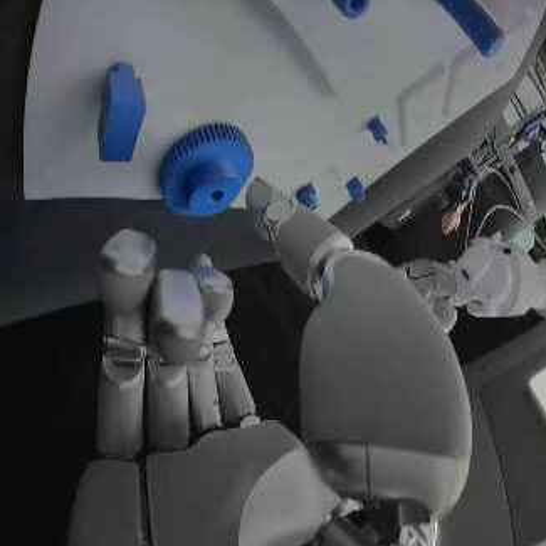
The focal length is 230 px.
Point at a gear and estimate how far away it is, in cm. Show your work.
Position in the image: (207, 170)
Edges: (205, 125), (205, 215)
Size in pixels = 215 − 125 = 90 px
Physical size ≈ 4.6 cm
Depth = focal length × physical size / size in pixels = 230 × 4.6 / 90 = 11.8 cm
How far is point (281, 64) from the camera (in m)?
0.092
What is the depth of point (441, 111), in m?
0.182
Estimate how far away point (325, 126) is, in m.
0.152
